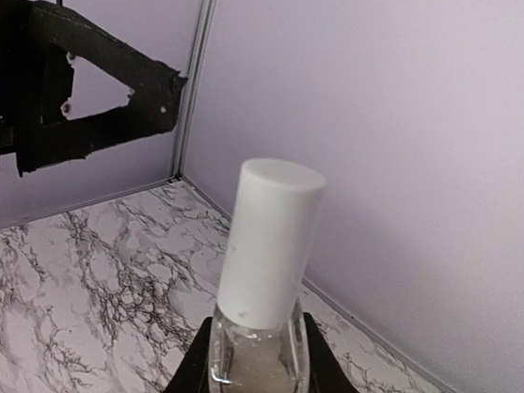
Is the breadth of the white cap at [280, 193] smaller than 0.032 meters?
yes
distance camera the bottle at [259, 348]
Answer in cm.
approximately 6.0 centimeters
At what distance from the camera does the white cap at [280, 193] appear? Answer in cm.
approximately 5.1 centimeters
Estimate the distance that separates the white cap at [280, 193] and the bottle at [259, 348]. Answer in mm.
approximately 35 millimeters
